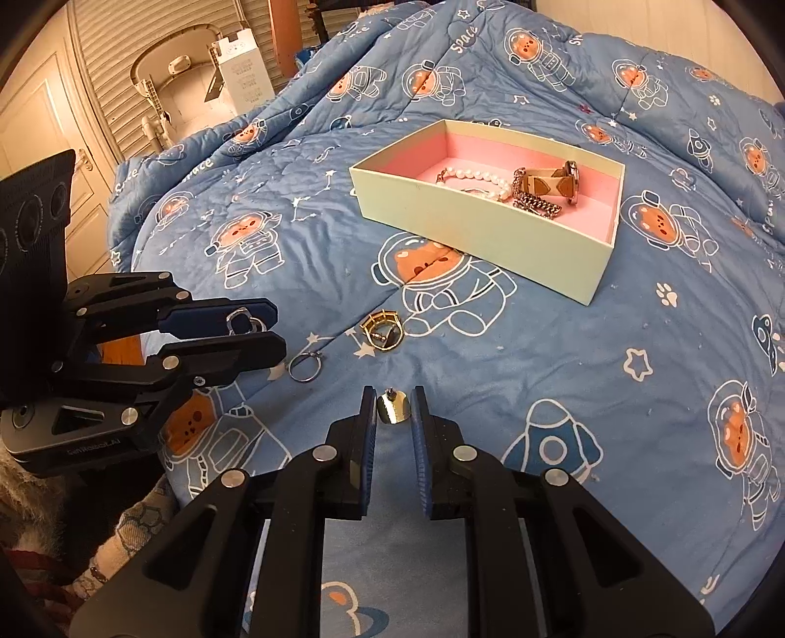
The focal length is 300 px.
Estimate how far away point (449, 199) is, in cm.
17.9
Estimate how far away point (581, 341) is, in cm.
14.2
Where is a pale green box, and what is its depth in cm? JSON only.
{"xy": [491, 234], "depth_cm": 17.7}
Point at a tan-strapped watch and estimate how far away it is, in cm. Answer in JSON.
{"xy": [549, 183], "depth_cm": 20.5}
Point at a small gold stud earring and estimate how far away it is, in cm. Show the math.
Pixel: (392, 407)
Opposite edges: (387, 389), (398, 423)
Apparent size = √((398 − 387)² + (423 − 389)²) = 36 px
Physical size ≈ 1.5 cm
Distance = focal length × physical size / apparent size = 300 × 1.5 / 36 = 12.5 cm
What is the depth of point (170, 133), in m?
0.886
